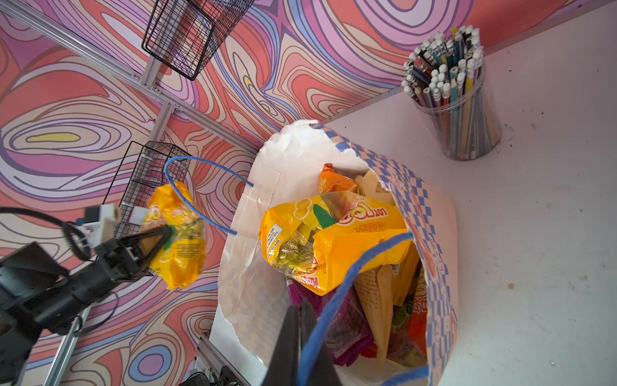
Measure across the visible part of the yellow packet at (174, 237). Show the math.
True size: about 19.4 cm
Edge pixels: (161, 186), (187, 286)
Size in pixels = sqrt((187 - 161)^2 + (286 - 186)^2) = 103 px
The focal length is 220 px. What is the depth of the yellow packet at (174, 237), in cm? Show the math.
Depth = focal length * true size / size in pixels = 220 * 19.4 / 103 = 41.4 cm
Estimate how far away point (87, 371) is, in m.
0.61
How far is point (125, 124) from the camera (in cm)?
71.4
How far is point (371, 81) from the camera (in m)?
0.56
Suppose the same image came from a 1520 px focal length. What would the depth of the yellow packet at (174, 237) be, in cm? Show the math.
Depth = focal length * true size / size in pixels = 1520 * 19.4 / 103 = 286.3 cm
